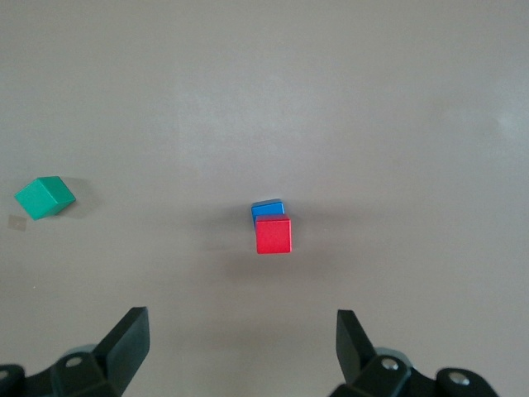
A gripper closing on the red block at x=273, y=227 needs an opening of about 0.05 metres.
